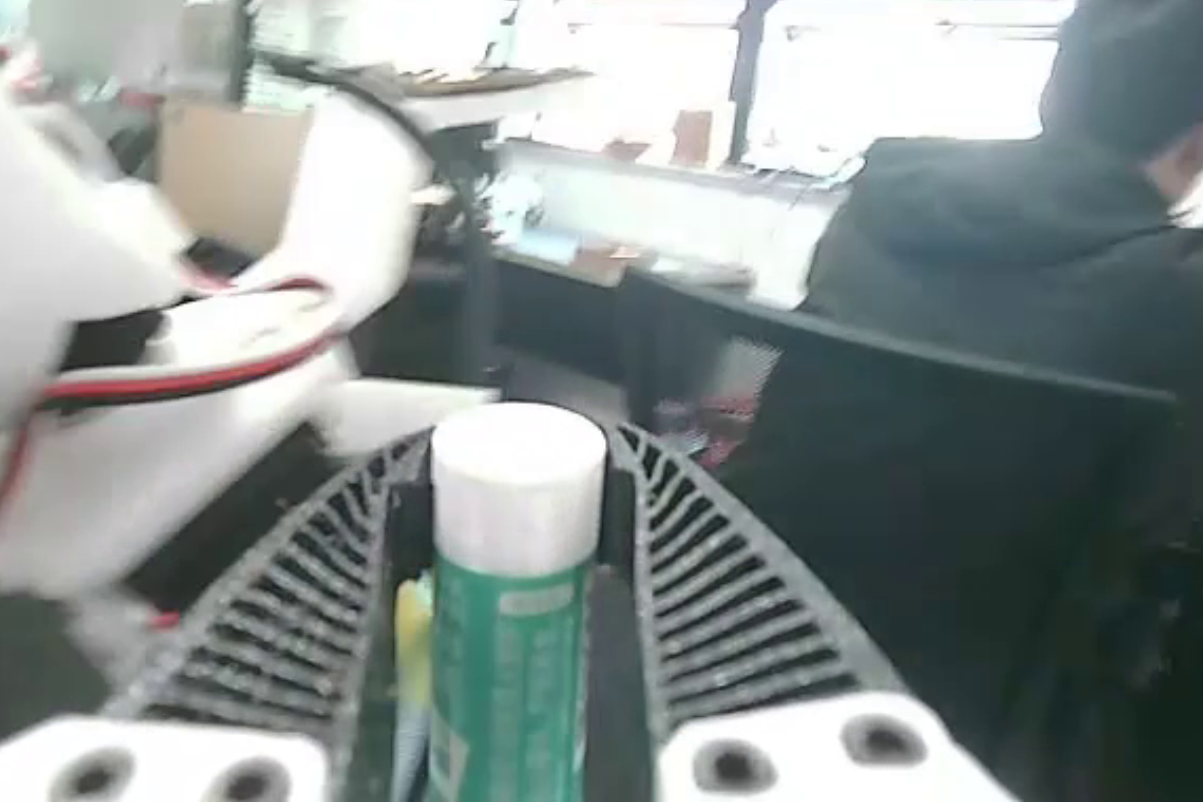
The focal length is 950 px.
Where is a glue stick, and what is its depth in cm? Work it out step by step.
Pixel: (516, 469)
Endpoints: (436, 602), (586, 603)
Apparent span = sqrt((586 - 436)**2 + (603 - 602)**2) = 150 px
Real span ~ 2.0 cm
Distance from the camera = focal length * real span / apparent span = 950 * 2.0 / 150 = 12.7 cm
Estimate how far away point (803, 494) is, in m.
0.761
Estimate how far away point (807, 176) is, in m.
2.275
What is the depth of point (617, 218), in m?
2.629
